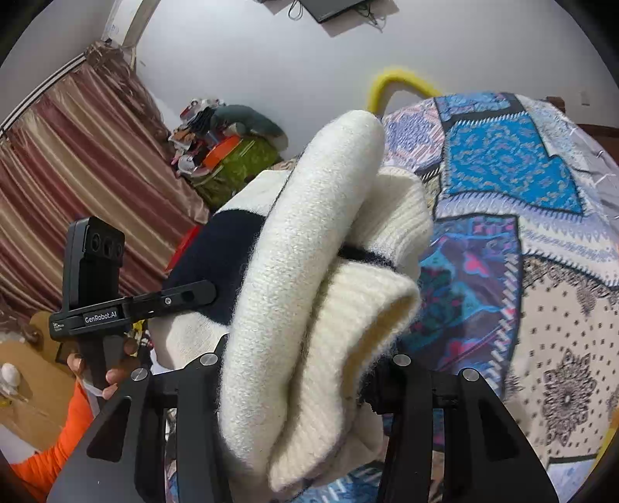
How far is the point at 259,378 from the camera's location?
5.8 centimetres

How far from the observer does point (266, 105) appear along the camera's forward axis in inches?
54.75

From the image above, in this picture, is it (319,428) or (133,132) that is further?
(133,132)

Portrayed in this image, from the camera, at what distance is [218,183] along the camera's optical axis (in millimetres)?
1562

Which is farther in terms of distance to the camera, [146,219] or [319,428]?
[146,219]

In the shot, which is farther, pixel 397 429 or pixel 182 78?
pixel 182 78

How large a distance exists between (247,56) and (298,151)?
81.2cm

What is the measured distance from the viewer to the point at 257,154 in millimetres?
1549

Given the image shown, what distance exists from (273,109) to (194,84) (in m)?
0.719

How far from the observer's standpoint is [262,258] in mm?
67

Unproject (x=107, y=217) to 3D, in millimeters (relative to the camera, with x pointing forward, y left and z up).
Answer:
(1220, 1338, 271)

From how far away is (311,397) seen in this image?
0.064 m

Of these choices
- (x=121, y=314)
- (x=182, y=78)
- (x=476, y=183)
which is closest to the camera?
(x=121, y=314)

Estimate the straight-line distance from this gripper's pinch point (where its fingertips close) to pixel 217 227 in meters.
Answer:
0.123

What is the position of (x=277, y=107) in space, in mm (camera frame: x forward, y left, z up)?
(1382, 165, 1002)

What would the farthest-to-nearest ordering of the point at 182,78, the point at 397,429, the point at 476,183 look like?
the point at 182,78, the point at 476,183, the point at 397,429

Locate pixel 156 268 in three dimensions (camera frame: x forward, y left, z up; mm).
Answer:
(1437, 1007, -82)

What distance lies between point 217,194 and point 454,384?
5.997ft

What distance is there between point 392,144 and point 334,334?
0.556m

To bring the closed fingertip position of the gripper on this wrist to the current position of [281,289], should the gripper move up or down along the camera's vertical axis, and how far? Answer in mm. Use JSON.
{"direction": "up", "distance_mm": 28}

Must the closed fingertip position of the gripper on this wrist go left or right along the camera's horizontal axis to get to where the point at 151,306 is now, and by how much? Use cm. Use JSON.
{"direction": "left", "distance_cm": 10.9}

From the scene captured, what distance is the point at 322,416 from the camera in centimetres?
6.2

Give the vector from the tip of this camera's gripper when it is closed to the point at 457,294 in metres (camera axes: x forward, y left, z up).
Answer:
(0.071, -0.152, -0.001)

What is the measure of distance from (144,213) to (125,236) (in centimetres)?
21.8

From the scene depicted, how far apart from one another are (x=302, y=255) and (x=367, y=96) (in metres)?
1.439

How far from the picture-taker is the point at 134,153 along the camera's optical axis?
1.399 metres

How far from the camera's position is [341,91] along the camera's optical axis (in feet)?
3.745
